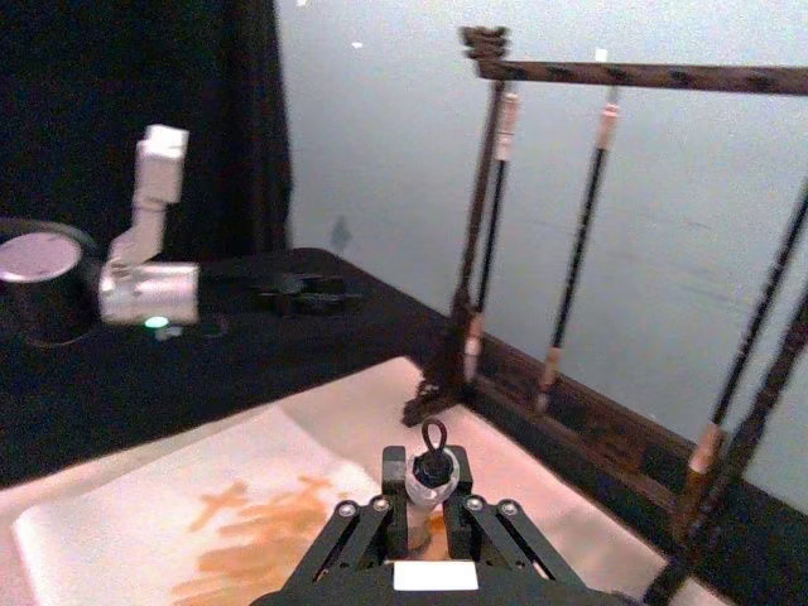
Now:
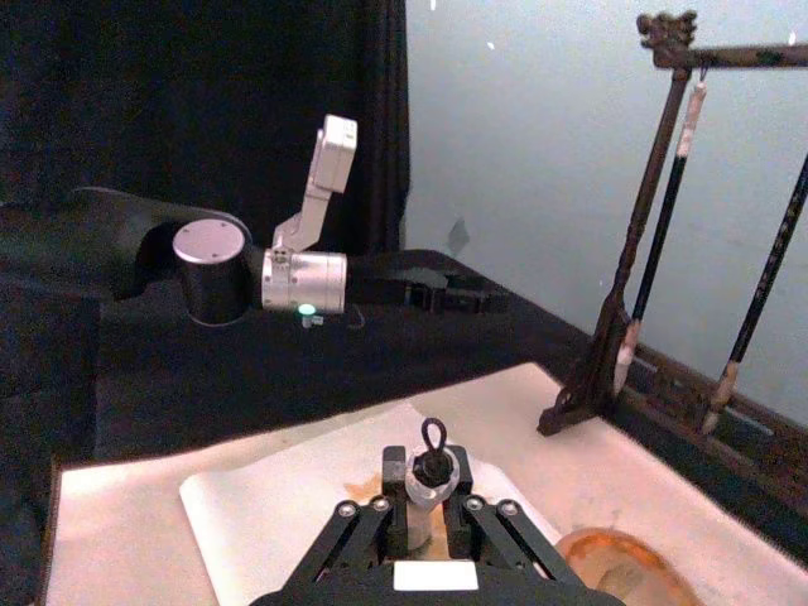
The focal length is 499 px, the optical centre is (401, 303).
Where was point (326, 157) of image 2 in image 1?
[150, 168]
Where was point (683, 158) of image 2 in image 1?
[503, 162]
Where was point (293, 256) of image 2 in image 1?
[134, 269]
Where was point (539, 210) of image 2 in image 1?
[410, 206]
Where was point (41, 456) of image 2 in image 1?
out of view
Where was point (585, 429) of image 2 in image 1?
[445, 417]
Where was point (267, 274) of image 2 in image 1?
[105, 289]
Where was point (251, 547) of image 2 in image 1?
[92, 575]
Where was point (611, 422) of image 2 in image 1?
[471, 408]
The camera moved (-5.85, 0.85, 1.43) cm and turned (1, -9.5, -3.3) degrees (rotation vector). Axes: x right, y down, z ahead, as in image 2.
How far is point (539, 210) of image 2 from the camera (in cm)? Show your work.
In image 1: (410, 206)
Lens distortion: small
With the camera's turn undone = (410, 206) rotated by (-1, 9.5, 3.3) degrees = (499, 216)
Shift in x = 499 − 539 = -40 px
Pixels from centre = 499 − 401 = 98 px
Depth = (focal length × move right − pixels from centre × move ahead) ÷ shift = (499 × (-5.85) − 98 × 1.43) ÷ (-40) = (-2919.15 − 140.14) ÷ (-40) = -3059.29 ÷ (-40) = 76.5 cm
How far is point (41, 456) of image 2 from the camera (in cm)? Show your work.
In image 1: out of view, so can't triangulate
Depth by eye ≈ 86.3 cm
